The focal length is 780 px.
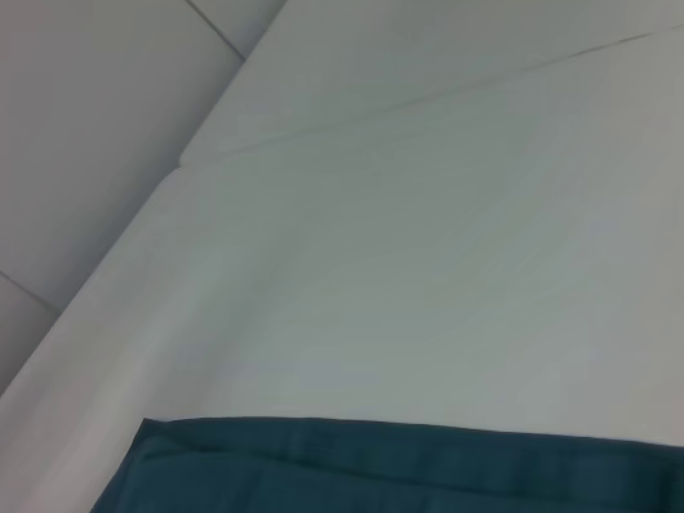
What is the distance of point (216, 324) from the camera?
594 millimetres

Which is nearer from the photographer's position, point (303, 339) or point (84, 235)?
point (303, 339)

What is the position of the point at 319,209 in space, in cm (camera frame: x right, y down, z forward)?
(-1.7, -3.6, 60.1)

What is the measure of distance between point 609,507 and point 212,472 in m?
0.23

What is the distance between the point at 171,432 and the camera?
502 mm

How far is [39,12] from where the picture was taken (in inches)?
34.18

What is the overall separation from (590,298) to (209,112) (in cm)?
73.3

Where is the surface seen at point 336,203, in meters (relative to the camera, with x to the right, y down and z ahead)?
(-0.004, -0.040, 0.588)

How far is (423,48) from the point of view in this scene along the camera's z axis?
66.3cm

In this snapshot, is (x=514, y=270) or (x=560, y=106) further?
(x=560, y=106)

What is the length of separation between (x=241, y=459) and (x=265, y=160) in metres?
0.39

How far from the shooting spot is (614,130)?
0.42 meters

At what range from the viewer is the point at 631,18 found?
48.0 cm

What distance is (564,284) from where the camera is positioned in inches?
14.61

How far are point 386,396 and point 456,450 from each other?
74 mm

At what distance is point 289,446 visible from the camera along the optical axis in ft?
1.34

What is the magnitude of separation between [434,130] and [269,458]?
265 mm

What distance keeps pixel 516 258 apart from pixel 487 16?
0.29m

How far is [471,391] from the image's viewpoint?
0.37 m

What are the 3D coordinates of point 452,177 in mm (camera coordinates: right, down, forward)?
(71, -51, 501)

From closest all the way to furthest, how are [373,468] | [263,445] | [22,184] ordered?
[373,468] → [263,445] → [22,184]

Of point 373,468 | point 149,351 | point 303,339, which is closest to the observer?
point 373,468

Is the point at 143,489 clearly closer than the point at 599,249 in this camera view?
No
